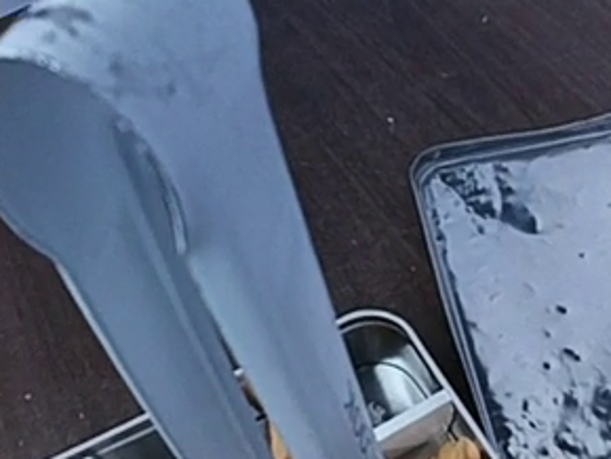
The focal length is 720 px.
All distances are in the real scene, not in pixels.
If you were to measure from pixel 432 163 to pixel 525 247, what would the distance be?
0.227 feet

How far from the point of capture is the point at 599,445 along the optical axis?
28.2 centimetres

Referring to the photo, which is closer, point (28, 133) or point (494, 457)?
point (28, 133)

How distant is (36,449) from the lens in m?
0.319

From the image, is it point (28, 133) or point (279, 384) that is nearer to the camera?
point (28, 133)

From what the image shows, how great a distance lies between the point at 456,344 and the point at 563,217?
9.1 centimetres

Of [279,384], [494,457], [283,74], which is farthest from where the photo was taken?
[283,74]

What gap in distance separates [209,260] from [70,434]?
0.979ft

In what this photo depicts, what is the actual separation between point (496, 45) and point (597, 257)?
16.9 cm

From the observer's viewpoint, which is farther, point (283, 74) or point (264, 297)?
point (283, 74)

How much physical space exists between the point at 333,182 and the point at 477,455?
7.11 inches

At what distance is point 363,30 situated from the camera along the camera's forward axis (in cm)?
45.9

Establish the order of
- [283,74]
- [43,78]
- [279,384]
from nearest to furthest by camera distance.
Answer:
[43,78], [279,384], [283,74]

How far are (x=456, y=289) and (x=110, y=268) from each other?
0.940 ft

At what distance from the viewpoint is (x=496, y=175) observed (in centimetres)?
37.1

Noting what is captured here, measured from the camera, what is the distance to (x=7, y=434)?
0.324 meters

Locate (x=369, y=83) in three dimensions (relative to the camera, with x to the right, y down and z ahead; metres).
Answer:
(0.039, -0.089, 0.430)

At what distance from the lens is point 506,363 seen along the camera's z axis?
0.312 meters

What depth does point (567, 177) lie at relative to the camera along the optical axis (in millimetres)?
365

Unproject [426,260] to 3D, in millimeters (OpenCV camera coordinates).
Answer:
(60, 15, 352)

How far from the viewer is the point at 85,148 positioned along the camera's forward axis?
5.5 cm

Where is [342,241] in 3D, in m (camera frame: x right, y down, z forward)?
(0.019, 0.006, 0.366)

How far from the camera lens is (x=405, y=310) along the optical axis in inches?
13.33
